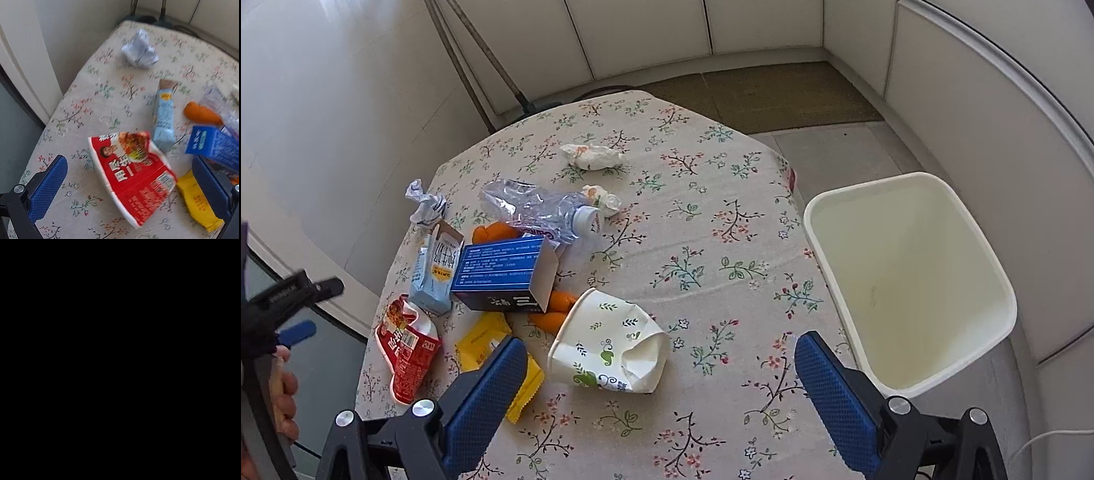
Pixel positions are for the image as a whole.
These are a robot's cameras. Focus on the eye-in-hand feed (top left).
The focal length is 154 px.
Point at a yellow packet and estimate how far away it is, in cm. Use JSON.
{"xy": [198, 203], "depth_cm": 21.3}
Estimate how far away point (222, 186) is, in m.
0.067
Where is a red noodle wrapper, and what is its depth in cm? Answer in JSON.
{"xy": [136, 175], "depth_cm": 19.5}
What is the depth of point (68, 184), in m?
0.216
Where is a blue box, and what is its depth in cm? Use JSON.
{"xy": [221, 148], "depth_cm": 21.9}
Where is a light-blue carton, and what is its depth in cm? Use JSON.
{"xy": [164, 121], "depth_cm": 23.0}
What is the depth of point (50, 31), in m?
0.307
